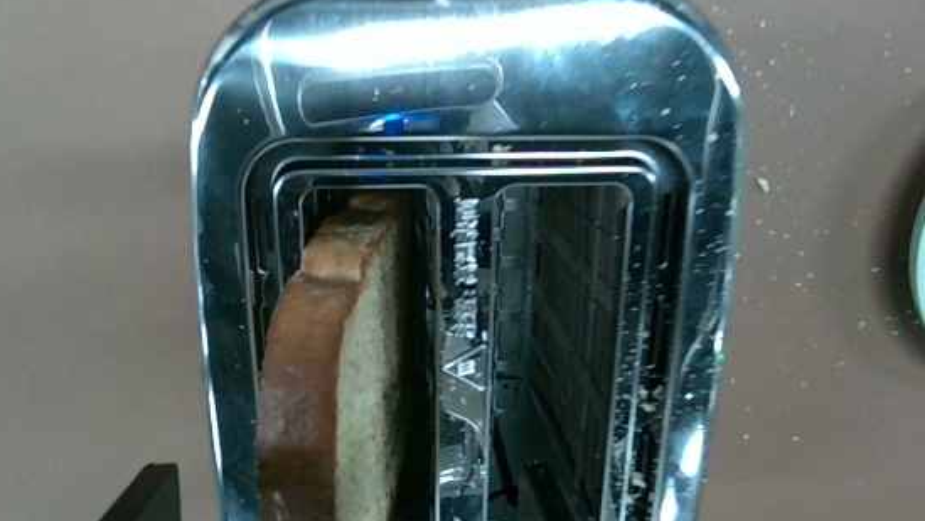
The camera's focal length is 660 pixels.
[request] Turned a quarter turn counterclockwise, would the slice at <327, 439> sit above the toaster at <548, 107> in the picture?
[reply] no
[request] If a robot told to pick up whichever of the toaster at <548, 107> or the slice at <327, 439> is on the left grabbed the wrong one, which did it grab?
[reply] the toaster
